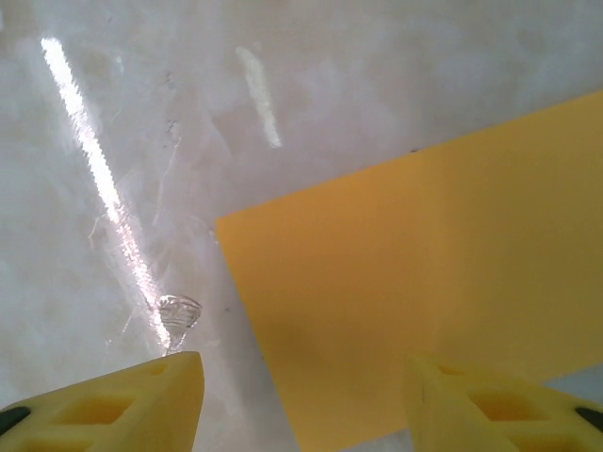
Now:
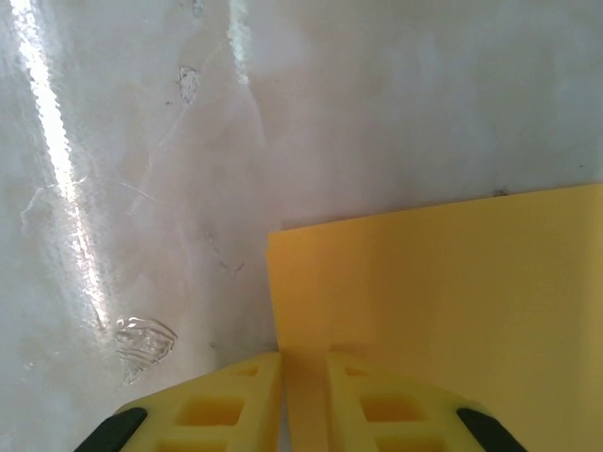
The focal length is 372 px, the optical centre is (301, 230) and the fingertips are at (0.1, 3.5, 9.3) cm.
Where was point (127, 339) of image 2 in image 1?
[167, 312]
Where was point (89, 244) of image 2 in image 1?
[133, 249]
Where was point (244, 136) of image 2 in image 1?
[217, 155]
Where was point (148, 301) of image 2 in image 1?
[177, 283]
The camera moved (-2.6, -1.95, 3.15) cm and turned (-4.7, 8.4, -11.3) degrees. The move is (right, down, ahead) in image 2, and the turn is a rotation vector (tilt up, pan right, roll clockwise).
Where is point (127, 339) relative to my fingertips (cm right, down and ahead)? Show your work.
Same point in image 1: (167, 312)
Lens distortion: small
With the camera's turn undone = (167, 312) rotated by (4.7, -8.4, 11.3) degrees = (92, 250)
Disparity in y = 250 - 339 = -89 px
Pixels from centre = 250 - 230 = 20 px
Depth = (focal length * move down - pixels from centre * move ahead) / disparity = (372 * (-1.95) - 20 * 3.15) / (-89) = (-725.4 - 63) / (-89) = -788.4 / (-89) = 8.9 cm
Right of the camera = (x - centre x) * depth / focal length = (127 - 301) * 8.9 / 372 = -4.2 cm
Down from the camera = (y - centre y) * depth / focal length = (339 - 230) * 8.9 / 372 = 2.6 cm
From the fingertips = (right, down, depth) - fingertips = (-4.2, 2.6, 8.9) - (0.1, 3.5, 9.3) = (-4.3, -0.9, -0.4) cm
Between the fingers? maybe
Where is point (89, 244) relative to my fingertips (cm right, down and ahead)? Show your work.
Same point in image 1: (133, 249)
Lens distortion: small
With the camera's turn undone = (133, 249) rotated by (4.7, -8.4, 11.3) degrees = (64, 177)
Disparity in y = 177 - 244 = -67 px
Pixels from centre = 177 - 230 = -53 px
Depth = (focal length * move down - pixels from centre * move ahead) / disparity = (372 * (-1.95) - (-53) * 3.15) / (-67) = (-725.4 - (-166.95)) / (-67) = -558.45 / (-67) = 8.3 cm
Right of the camera = (x - centre x) * depth / focal length = (89 - 301) * 8.3 / 372 = -4.7 cm
Down from the camera = (y - centre y) * depth / focal length = (244 - 230) * 8.3 / 372 = 0.3 cm
From the fingertips = (right, down, depth) - fingertips = (-4.7, 0.3, 8.3) - (0.1, 3.5, 9.3) = (-4.8, -3.2, -1.0) cm
Between the fingers? no
